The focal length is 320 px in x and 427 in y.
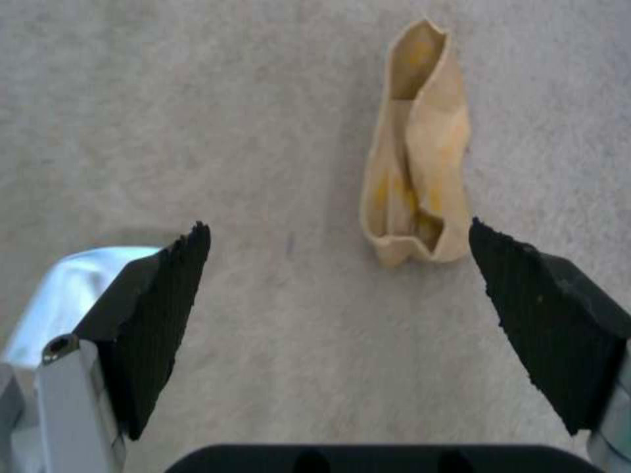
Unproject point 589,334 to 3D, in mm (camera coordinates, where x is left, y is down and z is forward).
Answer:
(-64, 17, 75)

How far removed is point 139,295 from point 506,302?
0.361 ft

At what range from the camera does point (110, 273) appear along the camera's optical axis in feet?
0.911

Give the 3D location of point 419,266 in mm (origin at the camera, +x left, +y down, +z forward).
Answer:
(-96, 21, 304)

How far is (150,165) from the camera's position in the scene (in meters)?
0.317

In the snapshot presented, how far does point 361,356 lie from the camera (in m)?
0.286

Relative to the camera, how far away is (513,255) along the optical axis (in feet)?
0.326

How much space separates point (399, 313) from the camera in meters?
0.294

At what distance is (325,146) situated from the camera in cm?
32.7

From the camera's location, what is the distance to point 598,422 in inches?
3.00

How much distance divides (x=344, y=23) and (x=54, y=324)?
1.171ft

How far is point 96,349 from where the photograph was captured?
71 millimetres

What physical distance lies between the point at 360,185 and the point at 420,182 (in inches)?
2.26

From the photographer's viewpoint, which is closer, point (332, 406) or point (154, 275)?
point (154, 275)

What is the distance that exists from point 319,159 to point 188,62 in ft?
0.538

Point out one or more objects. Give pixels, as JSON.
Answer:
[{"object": "crushed brown paper box", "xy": [417, 147]}]

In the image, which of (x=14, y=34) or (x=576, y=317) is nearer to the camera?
(x=576, y=317)

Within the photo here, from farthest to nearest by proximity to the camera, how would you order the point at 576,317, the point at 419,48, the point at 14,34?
the point at 14,34
the point at 419,48
the point at 576,317
